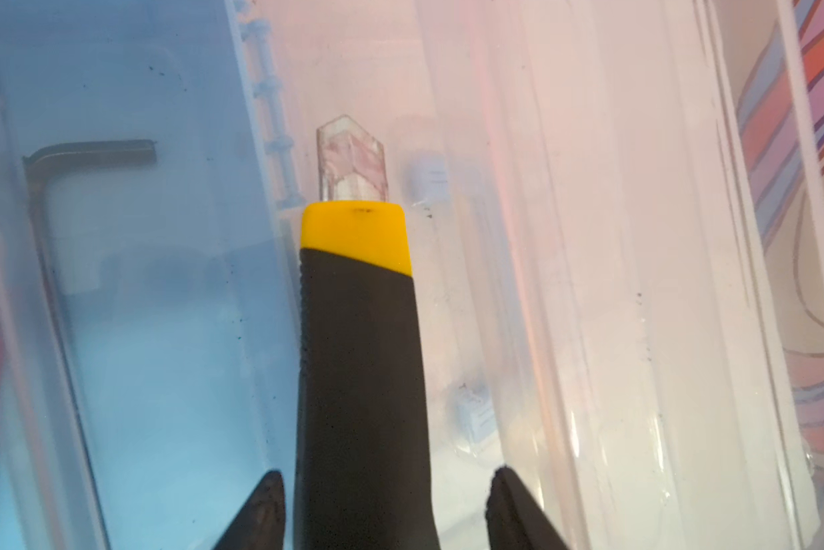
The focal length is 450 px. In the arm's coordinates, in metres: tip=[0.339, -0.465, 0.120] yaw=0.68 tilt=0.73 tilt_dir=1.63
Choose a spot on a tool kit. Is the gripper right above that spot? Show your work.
Tool kit: at (488, 420)
Going straight down, the gripper lands at: (353, 481)
Gap right in the picture ≈ 0.117 m
Gap up in the picture ≈ -0.020 m, ignoring height (the point only appears above the landing spot because of the viewpoint)
Picture right, in the arm's axes = (cos(yaw), sin(yaw)) = (cos(0.68), sin(0.68)) = (0.778, 0.629)
Picture up, in the arm's axes = (-sin(yaw), cos(yaw)) = (-0.629, 0.778)
Move = gap right · picture right + gap up · picture up = 0.117 · (0.778, 0.629) + (-0.020) · (-0.629, 0.778) = (0.104, 0.058) m
Target = tip + move = (0.339, -0.465) + (0.104, 0.058) = (0.443, -0.407) m
Distance to move = √(0.104² + 0.058²) = 0.119 m
Lined up (within 0.02 m)? 0.119 ≥ 0.02, so no
